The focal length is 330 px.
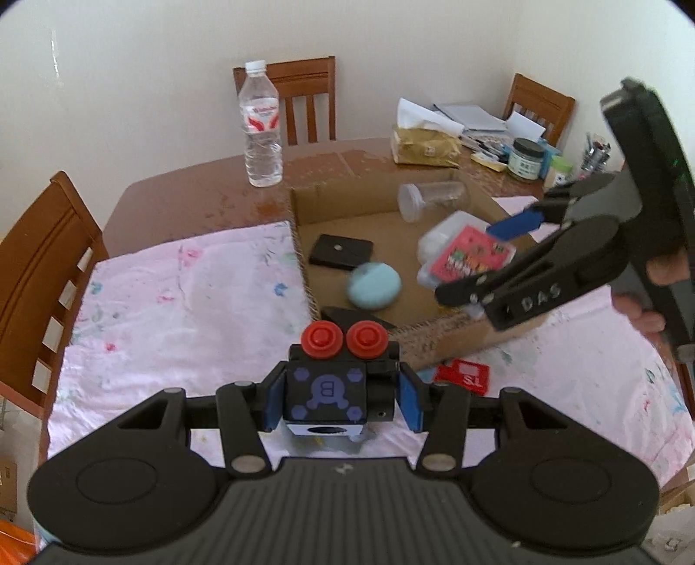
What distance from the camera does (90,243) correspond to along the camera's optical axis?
460mm

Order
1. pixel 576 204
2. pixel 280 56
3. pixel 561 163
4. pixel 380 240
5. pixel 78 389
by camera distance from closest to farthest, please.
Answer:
pixel 576 204, pixel 78 389, pixel 380 240, pixel 561 163, pixel 280 56

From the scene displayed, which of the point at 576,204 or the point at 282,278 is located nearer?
the point at 576,204

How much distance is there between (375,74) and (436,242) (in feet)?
3.801

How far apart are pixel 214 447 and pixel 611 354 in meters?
0.445

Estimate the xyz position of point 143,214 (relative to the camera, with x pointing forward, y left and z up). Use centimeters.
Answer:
(49.4, 36.4, 13.9)

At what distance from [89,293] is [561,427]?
51.5 cm

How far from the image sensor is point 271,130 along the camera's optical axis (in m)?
0.465

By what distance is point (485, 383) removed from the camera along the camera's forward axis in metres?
0.254

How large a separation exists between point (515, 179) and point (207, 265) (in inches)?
23.36

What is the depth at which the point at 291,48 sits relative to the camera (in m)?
0.963

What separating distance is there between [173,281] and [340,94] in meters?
1.136

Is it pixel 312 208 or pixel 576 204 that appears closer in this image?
pixel 576 204

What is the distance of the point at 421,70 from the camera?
44.94 inches

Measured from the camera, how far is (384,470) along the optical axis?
5.5cm

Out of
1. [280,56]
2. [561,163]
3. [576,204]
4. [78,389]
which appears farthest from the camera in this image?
[280,56]

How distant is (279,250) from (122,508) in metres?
0.386

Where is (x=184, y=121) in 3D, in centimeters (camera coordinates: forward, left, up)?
(104.1, 63.2, 67.3)

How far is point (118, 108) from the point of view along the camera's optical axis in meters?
0.884

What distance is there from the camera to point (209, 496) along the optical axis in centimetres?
4.8

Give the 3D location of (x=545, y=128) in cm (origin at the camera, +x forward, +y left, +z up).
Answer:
(108.3, -88.6, 71.4)

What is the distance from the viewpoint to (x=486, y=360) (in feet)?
0.979

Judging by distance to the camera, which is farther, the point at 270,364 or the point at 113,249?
the point at 113,249
